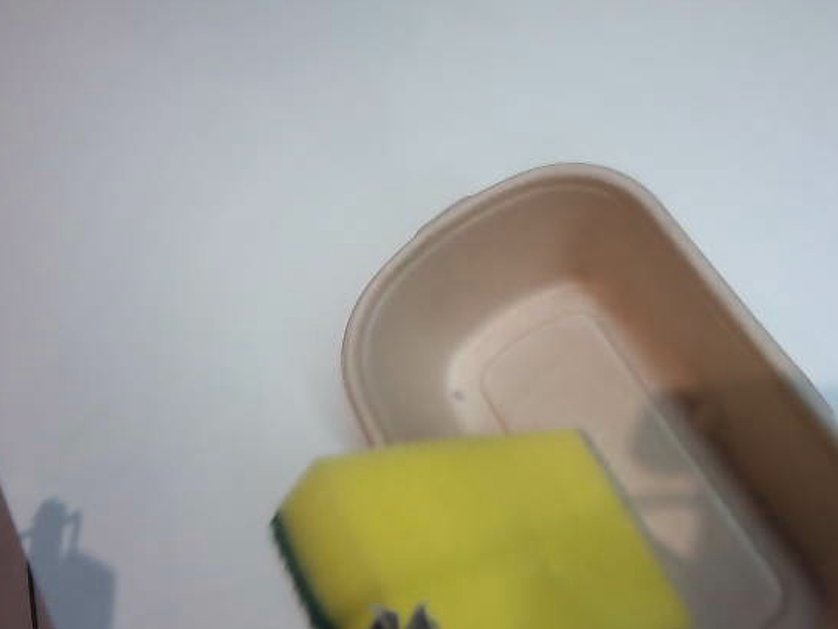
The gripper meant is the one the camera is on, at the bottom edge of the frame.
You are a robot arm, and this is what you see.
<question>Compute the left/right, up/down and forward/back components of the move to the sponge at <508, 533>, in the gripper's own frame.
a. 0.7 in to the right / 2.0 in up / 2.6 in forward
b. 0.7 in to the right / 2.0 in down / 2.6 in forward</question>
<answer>b</answer>
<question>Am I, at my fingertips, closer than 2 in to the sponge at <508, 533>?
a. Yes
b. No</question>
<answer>b</answer>
